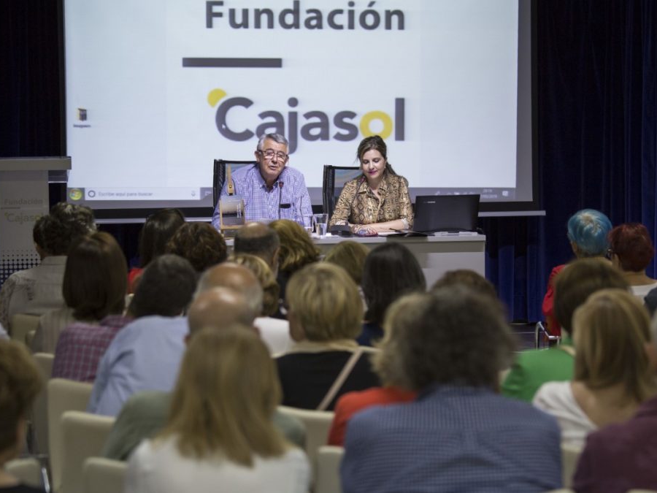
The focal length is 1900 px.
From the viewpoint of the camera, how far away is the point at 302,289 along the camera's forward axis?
5.28 m

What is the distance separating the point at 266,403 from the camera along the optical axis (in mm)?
3378

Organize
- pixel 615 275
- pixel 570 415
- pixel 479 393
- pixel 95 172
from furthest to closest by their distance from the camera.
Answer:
pixel 95 172 → pixel 615 275 → pixel 570 415 → pixel 479 393

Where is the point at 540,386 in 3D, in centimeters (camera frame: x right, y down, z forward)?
(56, 37, 501)

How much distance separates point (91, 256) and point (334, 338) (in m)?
1.45

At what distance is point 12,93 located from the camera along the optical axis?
1495 centimetres

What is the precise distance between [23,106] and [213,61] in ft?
5.29

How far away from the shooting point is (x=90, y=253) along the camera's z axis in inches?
251

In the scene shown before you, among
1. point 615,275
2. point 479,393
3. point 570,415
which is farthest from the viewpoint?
point 615,275

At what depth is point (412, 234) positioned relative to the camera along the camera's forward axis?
11.6 metres

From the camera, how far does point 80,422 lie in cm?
453

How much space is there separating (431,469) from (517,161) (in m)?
12.0

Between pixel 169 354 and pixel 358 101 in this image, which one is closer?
pixel 169 354

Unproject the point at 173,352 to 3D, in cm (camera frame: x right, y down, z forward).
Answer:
(-42, 29, 513)

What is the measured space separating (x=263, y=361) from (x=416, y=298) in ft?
2.64

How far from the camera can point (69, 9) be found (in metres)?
14.2

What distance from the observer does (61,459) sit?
15.7 feet

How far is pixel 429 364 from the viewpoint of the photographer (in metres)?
3.70

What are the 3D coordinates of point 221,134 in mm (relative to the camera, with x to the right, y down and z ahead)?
(-827, -864, 14669)

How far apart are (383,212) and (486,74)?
312 centimetres

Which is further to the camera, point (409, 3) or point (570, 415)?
point (409, 3)

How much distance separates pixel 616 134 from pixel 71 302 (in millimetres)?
10987

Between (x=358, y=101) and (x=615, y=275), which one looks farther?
(x=358, y=101)
